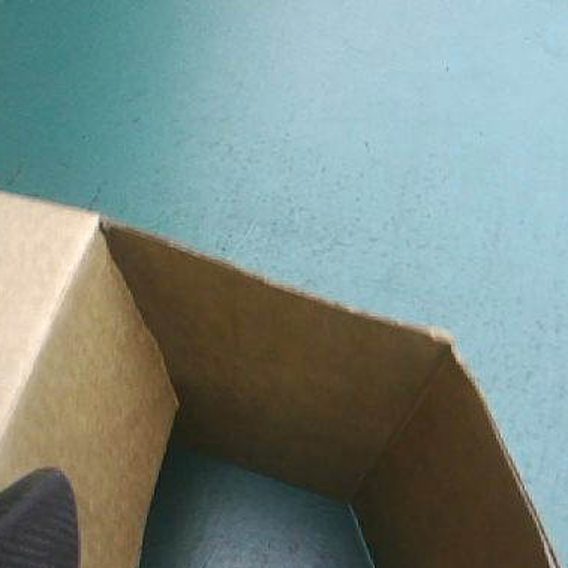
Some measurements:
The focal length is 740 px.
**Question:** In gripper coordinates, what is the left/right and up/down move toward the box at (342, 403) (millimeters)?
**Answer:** 8 millimeters to the right; 47 millimeters down.

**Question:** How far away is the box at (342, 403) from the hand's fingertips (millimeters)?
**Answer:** ~142 millimeters.

